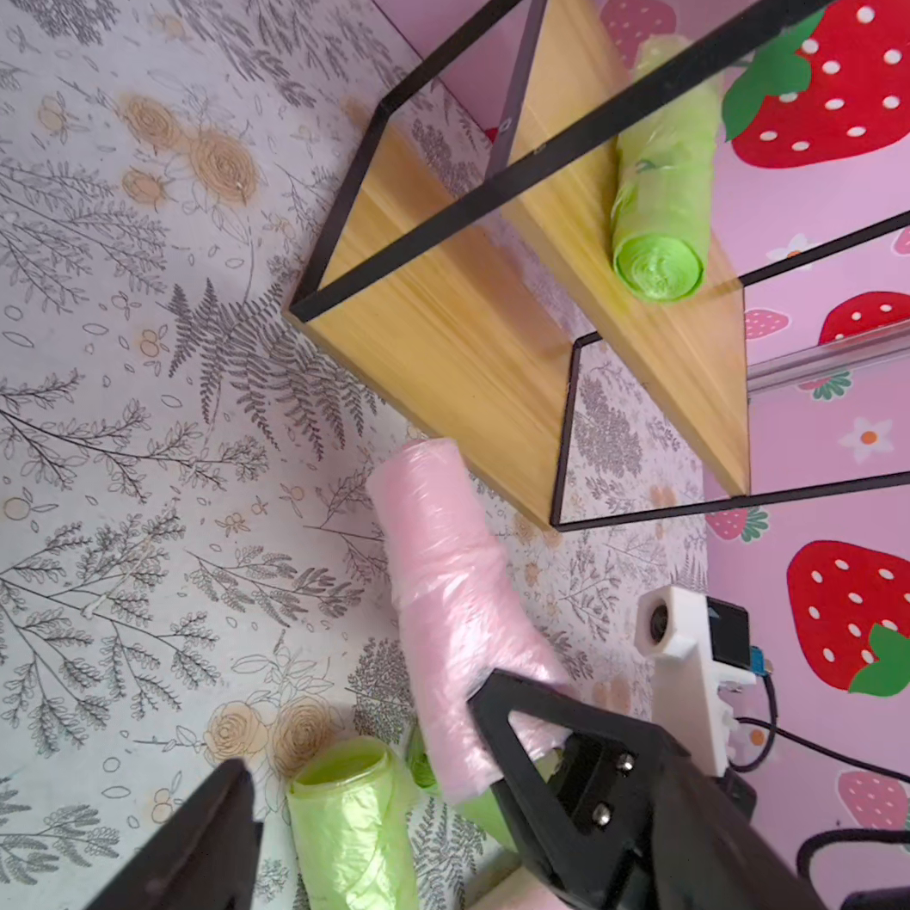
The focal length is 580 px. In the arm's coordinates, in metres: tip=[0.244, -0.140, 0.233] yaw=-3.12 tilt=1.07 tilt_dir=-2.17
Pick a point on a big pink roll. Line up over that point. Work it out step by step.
Big pink roll: pixel (464, 628)
Where the gripper would land: (73, 708)
Offset right in the image ≈ 0.102 m
Offset up in the image ≈ 0.029 m
Image right, in the arm's axes = (cos(yaw), sin(yaw)) = (cos(-3.12), sin(-3.12)) = (-1.000, -0.022)
Image up, in the arm's axes = (-sin(yaw), cos(yaw)) = (0.022, -1.000)
Move = offset right × image right + offset up × image up = 0.102 × (-1.000, -0.022) + 0.029 × (0.022, -1.000) = (-0.101, -0.031) m
Target = tip + move = (0.244, -0.140) + (-0.101, -0.031) = (0.143, -0.171) m
Distance to move = √((-0.101)² + (-0.031)²) = 0.106 m
Lined up already (within 0.02 m)? 0.106 ≥ 0.02, so no
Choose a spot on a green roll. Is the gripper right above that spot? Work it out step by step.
Green roll: pixel (666, 150)
Where the gripper would land: (73, 708)
Offset right in the image ≈ 0.157 m
Offset up in the image ≈ 0.242 m
Image right, in the arm's axes = (cos(yaw), sin(yaw)) = (cos(-3.12), sin(-3.12)) = (-1.000, -0.022)
Image up, in the arm's axes = (-sin(yaw), cos(yaw)) = (0.022, -1.000)
Move = offset right × image right + offset up × image up = 0.157 × (-1.000, -0.022) + 0.242 × (0.022, -1.000) = (-0.152, -0.245) m
Target = tip + move = (0.244, -0.140) + (-0.152, -0.245) = (0.092, -0.385) m
Distance to move = √((-0.152)² + (-0.245)²) = 0.288 m
Lined up (within 0.02 m)? 0.288 ≥ 0.02, so no
